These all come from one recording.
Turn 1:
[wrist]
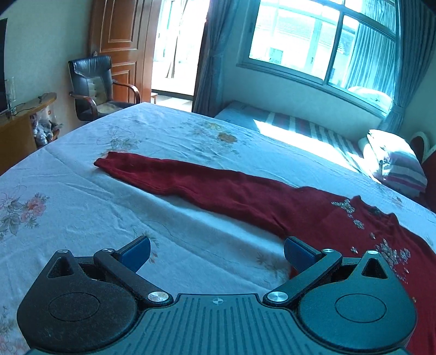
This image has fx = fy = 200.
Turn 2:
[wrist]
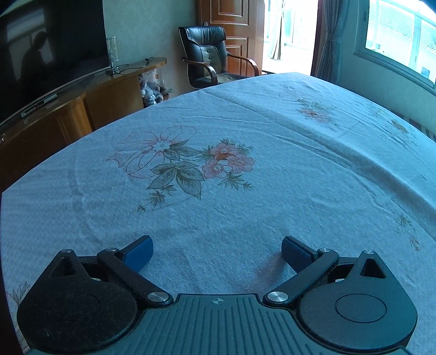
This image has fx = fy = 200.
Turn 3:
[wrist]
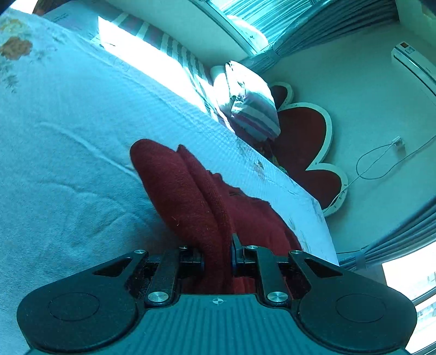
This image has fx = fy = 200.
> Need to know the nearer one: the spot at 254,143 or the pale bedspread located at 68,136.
the pale bedspread located at 68,136
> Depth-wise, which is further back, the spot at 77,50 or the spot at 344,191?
the spot at 344,191
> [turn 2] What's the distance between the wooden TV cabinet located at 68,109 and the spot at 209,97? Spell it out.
eighty-six centimetres
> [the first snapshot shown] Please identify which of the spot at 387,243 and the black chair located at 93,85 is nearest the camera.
the spot at 387,243
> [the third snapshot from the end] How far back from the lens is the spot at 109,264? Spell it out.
eight centimetres
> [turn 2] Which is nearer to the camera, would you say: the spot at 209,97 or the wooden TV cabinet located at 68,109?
the spot at 209,97
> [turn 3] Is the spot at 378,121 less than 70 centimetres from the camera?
no
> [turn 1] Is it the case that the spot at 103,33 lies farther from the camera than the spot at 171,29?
no
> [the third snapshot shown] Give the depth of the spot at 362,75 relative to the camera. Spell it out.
one hundred thirty-one centimetres
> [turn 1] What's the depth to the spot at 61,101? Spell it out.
one hundred thirty-three centimetres
